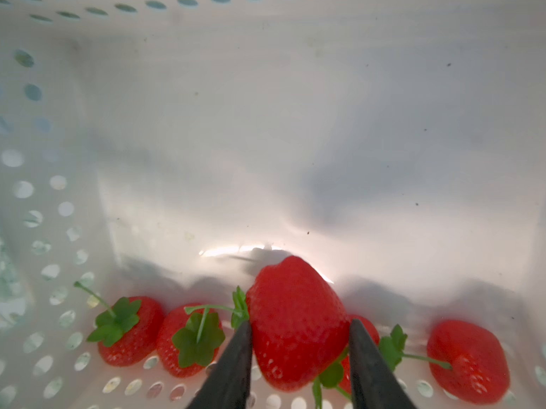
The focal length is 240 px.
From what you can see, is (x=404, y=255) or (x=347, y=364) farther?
(x=404, y=255)

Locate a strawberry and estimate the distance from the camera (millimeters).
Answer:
(292, 303), 87 millimeters

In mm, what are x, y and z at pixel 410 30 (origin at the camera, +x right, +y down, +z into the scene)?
(65, -76, 106)

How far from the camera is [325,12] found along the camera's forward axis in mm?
109

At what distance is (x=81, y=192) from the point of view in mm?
153

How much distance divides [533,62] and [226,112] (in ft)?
0.492

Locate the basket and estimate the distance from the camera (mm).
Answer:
(271, 138), 130 mm

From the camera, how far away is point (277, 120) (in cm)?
12.7

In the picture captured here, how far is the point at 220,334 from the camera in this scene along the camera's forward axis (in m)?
0.154

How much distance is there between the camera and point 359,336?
71mm

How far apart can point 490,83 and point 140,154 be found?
189 mm

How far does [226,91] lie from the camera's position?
12.7cm

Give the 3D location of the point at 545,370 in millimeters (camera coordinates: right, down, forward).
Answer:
(143, 82, 115)

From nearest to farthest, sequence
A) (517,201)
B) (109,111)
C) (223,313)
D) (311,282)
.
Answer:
(311,282) < (517,201) < (109,111) < (223,313)

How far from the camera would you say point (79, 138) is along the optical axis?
0.485 feet

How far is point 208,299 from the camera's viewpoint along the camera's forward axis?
0.549ft

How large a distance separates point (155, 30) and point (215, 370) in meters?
0.147

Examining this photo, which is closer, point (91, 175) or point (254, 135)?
point (254, 135)

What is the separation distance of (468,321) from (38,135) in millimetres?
269
